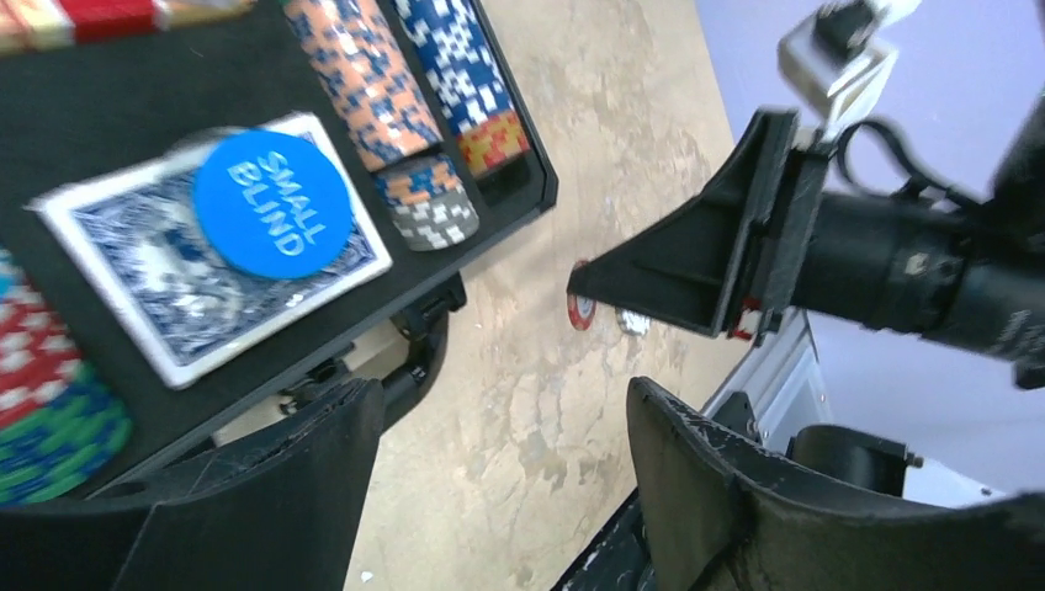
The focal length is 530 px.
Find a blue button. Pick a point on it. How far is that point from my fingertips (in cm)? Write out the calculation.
Where the fingertips would meet: at (502, 390), depth ≈ 14.8 cm
Blue button: at (270, 191), depth ≈ 17.3 cm
Ahead = object depth − fingertip depth = 17.3 − 14.8 = 2.5 cm
Right of the fingertips ≈ -7.8 cm
Down from the fingertips ≈ -6.1 cm
Total distance = √(ahead² + right² + down²) = √(2.5² + (-7.8)² + (-6.1)²) = 10.2 cm
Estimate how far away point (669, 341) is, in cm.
45.6
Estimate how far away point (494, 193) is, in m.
0.271
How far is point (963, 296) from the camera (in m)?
0.202
